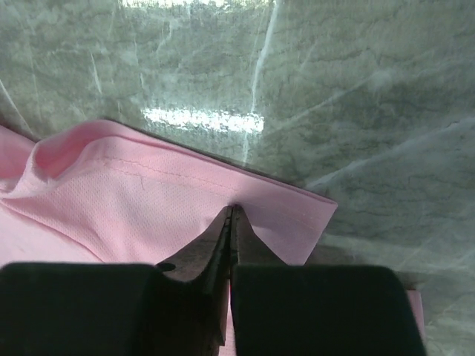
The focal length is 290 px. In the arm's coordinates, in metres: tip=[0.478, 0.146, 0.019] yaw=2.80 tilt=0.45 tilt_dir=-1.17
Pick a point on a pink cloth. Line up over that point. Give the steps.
Pink cloth: at (101, 192)
Where the gripper would land: (234, 210)
Error right in the picture ≈ -0.079 m
Error up in the picture ≈ -0.002 m
Picture right, in the arm's axes = (cos(yaw), sin(yaw)) = (cos(2.80), sin(2.80)) = (-0.942, 0.335)
Picture up, in the arm's axes = (-sin(yaw), cos(yaw)) = (-0.335, -0.942)
Move = error right × picture right + error up × picture up = -0.079 × (-0.942, 0.335) + (-0.002) × (-0.335, -0.942) = (0.075, -0.025) m
Goal = tip + move = (0.478, 0.146) + (0.075, -0.025) = (0.553, 0.121) m
Length of the move = √(0.075² + (-0.025)²) = 0.079 m
Already lined up (within 0.02 m)? 0.079 ≥ 0.02, so no
